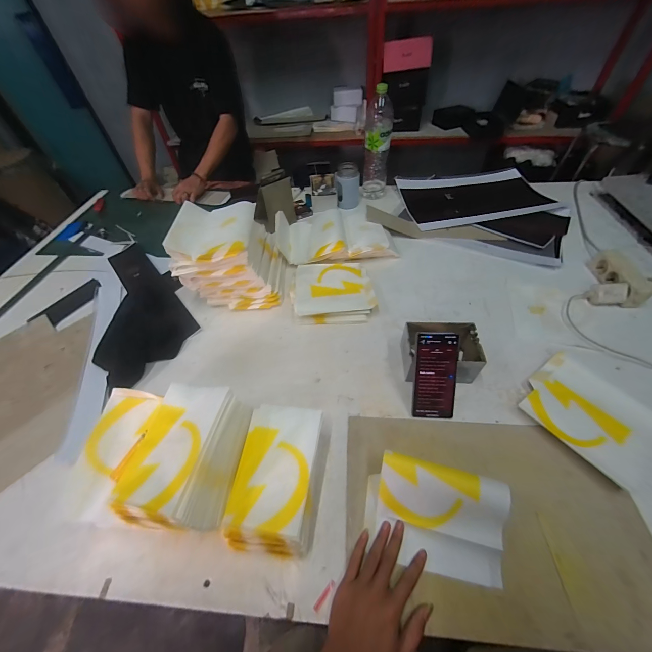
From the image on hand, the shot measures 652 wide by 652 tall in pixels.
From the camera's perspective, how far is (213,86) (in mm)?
1044

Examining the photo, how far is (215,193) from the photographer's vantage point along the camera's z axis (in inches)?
42.91

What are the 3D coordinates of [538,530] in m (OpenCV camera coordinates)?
(0.317, 0.305, 0.421)

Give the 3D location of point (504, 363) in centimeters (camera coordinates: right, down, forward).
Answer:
(38.2, 8.1, 60.2)

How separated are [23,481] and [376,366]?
2.220 feet

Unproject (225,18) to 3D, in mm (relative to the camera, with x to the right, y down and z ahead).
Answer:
(-492, -1497, 1373)

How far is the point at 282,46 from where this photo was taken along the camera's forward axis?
4.996 ft

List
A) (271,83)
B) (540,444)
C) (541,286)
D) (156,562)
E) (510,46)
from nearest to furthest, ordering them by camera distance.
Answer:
(156,562), (540,444), (541,286), (510,46), (271,83)

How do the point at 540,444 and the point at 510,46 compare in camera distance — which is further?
the point at 510,46

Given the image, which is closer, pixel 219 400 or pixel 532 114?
pixel 219 400

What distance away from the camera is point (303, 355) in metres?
0.641

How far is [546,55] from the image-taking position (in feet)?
4.672

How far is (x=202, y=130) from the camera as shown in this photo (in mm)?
1174

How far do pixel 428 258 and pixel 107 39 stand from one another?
7.783 ft

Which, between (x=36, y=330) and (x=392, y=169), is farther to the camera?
(x=392, y=169)

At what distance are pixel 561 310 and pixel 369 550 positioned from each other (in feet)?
2.183

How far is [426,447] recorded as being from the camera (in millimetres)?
500

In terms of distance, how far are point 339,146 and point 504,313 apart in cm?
159.0

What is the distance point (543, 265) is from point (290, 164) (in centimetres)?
177.5

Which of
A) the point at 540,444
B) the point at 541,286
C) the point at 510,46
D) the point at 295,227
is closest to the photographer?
the point at 540,444

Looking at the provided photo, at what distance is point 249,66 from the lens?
1569 mm

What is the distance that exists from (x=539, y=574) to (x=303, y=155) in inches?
86.30

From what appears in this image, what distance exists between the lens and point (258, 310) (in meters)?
0.732
